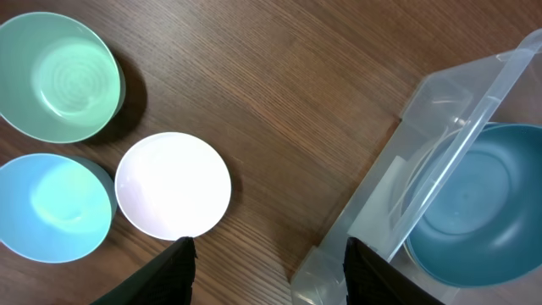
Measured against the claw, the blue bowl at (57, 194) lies left.
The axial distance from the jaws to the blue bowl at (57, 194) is 192 mm.
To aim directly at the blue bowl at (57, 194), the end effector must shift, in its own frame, down.
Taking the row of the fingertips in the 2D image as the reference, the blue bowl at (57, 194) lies above it.
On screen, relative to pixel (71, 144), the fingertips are lower.
